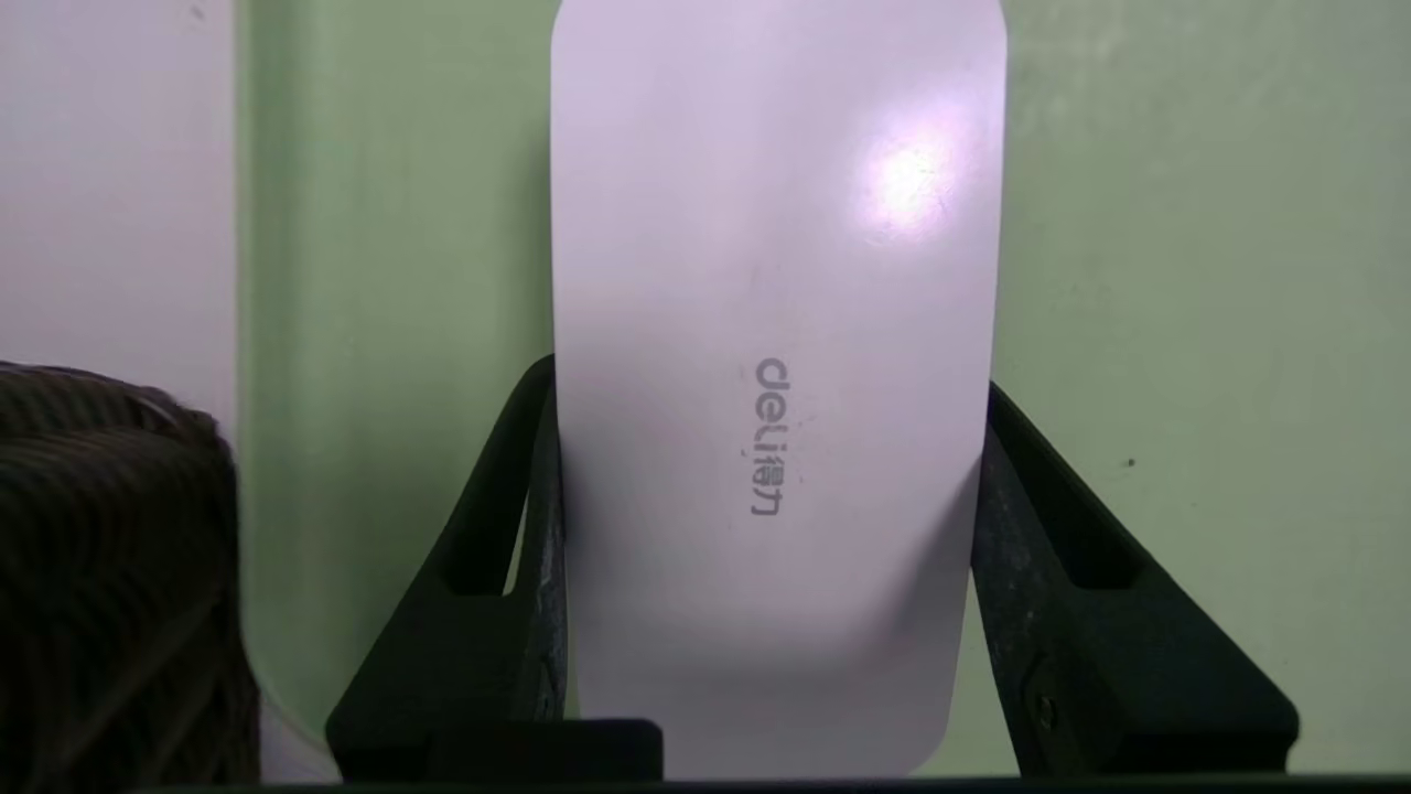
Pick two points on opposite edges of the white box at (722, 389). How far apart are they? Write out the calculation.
Actual span ~ 6.7 cm
Opposite edges: (556, 389), (987, 389)
Span in the image = 987 - 556 = 431 px
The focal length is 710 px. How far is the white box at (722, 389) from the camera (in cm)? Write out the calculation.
Distance = focal length * actual span / span in the image = 710 * 6.7 / 431 = 11.0 cm
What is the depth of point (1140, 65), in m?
0.129
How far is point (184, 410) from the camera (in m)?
0.157
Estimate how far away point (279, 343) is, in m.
0.146
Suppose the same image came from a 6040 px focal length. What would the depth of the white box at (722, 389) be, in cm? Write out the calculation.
Distance = focal length * actual span / span in the image = 6040 * 6.7 / 431 = 93.9 cm
